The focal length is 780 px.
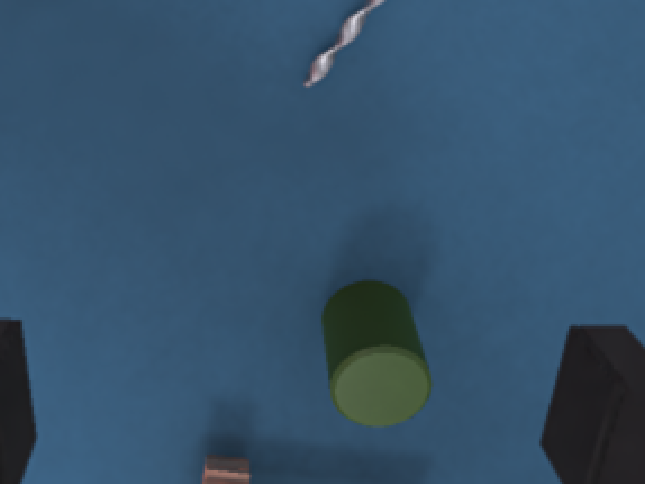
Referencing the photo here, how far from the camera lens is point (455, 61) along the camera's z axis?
214mm

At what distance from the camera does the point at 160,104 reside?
0.697 ft

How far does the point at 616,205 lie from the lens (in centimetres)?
23.7

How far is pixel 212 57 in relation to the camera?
208mm

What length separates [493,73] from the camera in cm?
21.6

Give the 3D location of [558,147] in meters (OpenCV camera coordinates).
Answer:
(0.064, -0.025, 0.227)

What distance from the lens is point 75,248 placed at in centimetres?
23.0

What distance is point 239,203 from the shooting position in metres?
0.23

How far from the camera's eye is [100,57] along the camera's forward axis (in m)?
0.21

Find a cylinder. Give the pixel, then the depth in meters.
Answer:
[374, 354], 0.208 meters
